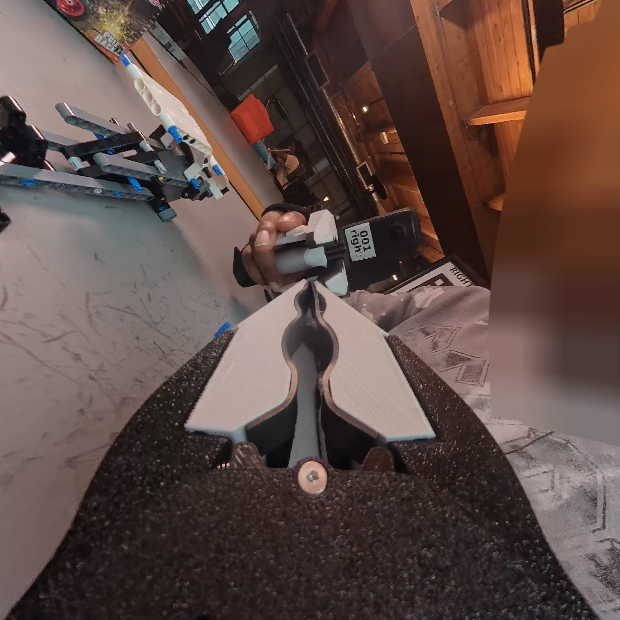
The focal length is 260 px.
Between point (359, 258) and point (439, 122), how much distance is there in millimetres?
4305

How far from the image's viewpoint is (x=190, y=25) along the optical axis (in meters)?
3.164

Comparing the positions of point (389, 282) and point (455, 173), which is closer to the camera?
point (455, 173)

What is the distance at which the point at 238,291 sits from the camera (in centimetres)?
33.2

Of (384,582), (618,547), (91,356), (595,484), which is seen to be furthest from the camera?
(595,484)

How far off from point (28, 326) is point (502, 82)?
4.546 metres

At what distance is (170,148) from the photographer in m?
0.236

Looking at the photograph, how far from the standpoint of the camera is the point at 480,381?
0.894 ft

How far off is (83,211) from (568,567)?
0.407 m

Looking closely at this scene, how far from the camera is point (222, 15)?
3.796 meters

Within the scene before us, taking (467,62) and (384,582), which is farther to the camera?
(467,62)

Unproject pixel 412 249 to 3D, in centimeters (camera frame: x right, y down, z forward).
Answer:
(11.0, -6.5, 28.0)

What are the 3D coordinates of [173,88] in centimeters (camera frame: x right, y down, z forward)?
(-28.0, -45.3, 53.3)

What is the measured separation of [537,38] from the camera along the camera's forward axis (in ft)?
6.612

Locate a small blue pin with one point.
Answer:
(222, 329)

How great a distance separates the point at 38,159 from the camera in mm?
147

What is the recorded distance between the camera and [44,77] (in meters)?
0.222

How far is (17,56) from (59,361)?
268 millimetres

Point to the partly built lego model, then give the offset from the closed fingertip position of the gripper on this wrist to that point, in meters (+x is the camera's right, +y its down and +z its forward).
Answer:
(127, 164), offset (-0.126, -0.086, 0.027)
